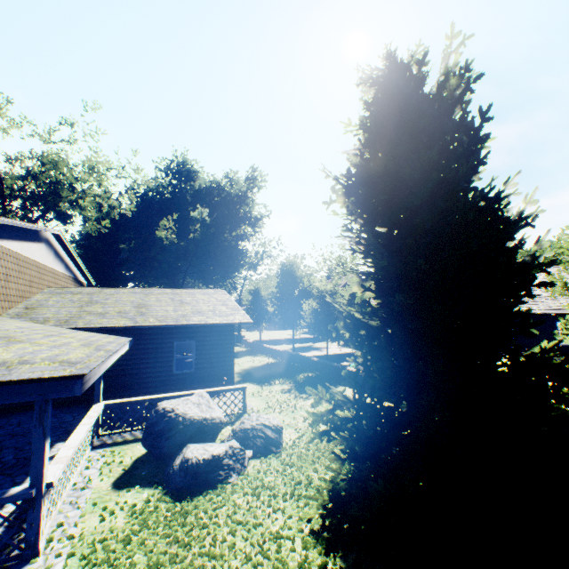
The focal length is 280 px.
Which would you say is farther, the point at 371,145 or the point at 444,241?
the point at 371,145

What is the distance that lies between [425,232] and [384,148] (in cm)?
274

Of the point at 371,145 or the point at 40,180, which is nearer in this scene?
the point at 371,145

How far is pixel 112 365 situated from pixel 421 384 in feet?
44.5

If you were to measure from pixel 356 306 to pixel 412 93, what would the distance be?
4794mm

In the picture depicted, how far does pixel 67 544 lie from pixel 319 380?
12.9 meters

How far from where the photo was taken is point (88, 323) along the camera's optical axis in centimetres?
1219

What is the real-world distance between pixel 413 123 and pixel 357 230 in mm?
2286

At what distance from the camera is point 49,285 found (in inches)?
679

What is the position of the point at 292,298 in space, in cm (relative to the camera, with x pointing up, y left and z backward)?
(-116, -64, -2405)

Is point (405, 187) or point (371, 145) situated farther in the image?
point (371, 145)

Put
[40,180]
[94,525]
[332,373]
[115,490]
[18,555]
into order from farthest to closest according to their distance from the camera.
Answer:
1. [40,180]
2. [332,373]
3. [115,490]
4. [94,525]
5. [18,555]

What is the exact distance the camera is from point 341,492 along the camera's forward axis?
4.38 metres

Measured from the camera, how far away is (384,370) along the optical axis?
5520 millimetres

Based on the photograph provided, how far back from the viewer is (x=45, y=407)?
192 inches

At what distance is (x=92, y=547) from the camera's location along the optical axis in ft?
15.8

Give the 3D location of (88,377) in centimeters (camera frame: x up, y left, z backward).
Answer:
(-167, 353, -512)

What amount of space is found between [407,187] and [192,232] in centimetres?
4978

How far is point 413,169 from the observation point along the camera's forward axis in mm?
5891

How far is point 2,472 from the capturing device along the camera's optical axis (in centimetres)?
723

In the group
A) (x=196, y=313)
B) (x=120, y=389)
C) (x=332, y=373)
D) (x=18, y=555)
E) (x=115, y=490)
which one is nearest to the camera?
(x=18, y=555)

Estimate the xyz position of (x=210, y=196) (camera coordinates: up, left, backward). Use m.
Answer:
(17.15, 14.39, -55.16)

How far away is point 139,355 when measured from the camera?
1384 centimetres
